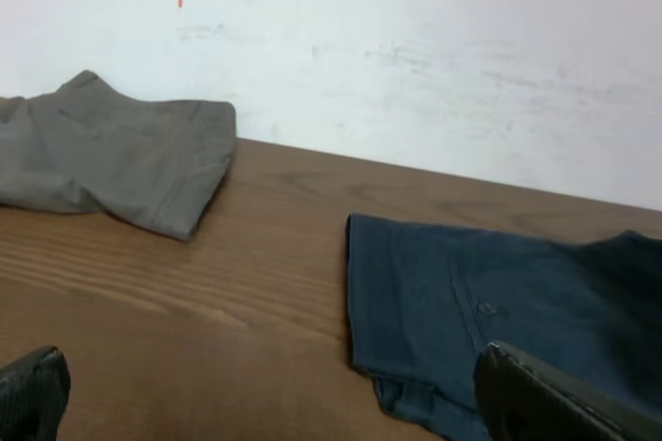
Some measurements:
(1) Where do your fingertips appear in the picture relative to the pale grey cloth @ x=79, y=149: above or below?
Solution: In the picture, the fingertips are below the pale grey cloth @ x=79, y=149.
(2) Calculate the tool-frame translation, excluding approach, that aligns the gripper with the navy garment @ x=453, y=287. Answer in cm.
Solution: Shift 15.6 cm right and 14.7 cm down.
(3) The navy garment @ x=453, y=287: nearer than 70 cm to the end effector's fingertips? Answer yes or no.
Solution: yes
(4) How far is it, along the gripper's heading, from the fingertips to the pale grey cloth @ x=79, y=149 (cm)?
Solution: I'd say 37.7 cm.
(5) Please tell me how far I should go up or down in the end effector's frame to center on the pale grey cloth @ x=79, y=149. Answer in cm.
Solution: It's 6.9 cm down in the gripper's frame.
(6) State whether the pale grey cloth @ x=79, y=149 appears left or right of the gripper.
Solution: The pale grey cloth @ x=79, y=149? left.
